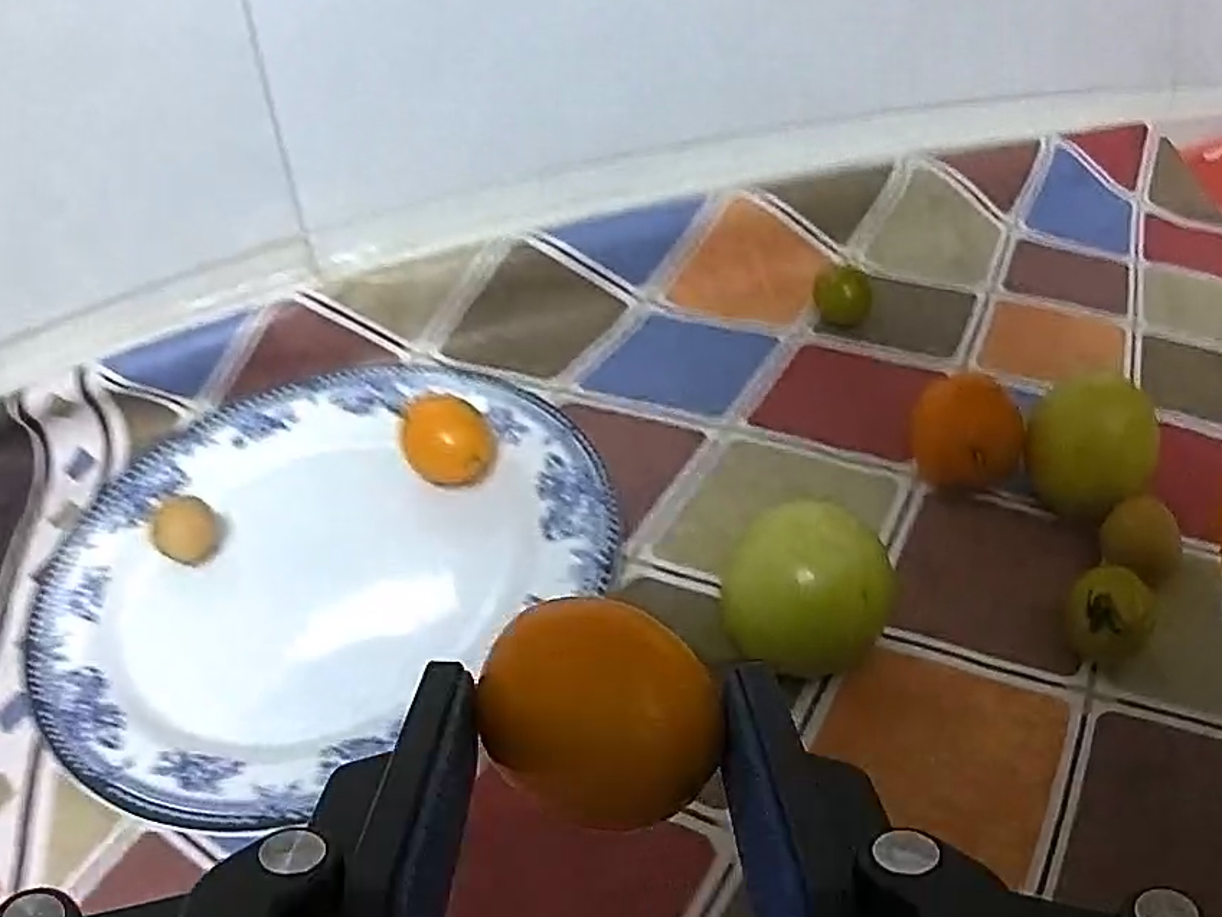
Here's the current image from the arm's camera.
Any idea how wide the small glossy orange citrus at (594, 702) is? (in millimeters)
=> 33
How far do you reckon the tiny tan round fruit at (186, 532) is from the small pale fruit at (1114, 612)? (in millimeters)
=> 306
Can you tell how far the blue-and-white patterned plate at (202, 695) is from the camera? (in millimeters)
=> 255
